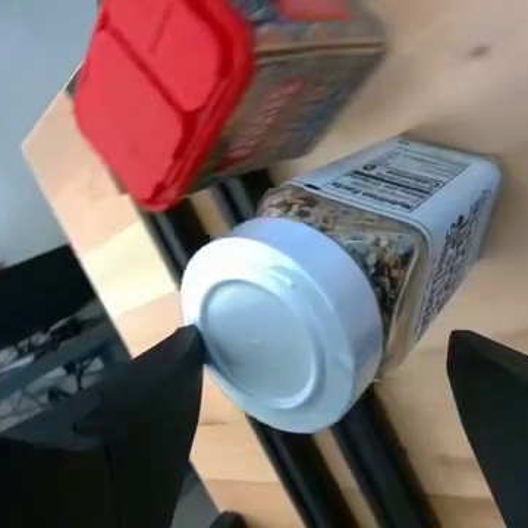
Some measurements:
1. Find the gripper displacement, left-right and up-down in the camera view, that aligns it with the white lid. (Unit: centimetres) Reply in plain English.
I'd say 0.9 centimeters to the left and 2.1 centimeters up.
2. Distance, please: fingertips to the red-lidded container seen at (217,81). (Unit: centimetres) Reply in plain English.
About 6.5 centimeters straight-line.
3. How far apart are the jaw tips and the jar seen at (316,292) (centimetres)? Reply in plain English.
About 2.9 centimeters from the jar seen at (316,292).
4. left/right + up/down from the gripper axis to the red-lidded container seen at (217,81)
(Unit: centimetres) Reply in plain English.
The in-plane displacement from the gripper axis to the red-lidded container seen at (217,81) amounts to 2.3 centimeters to the left and 5.9 centimeters up.
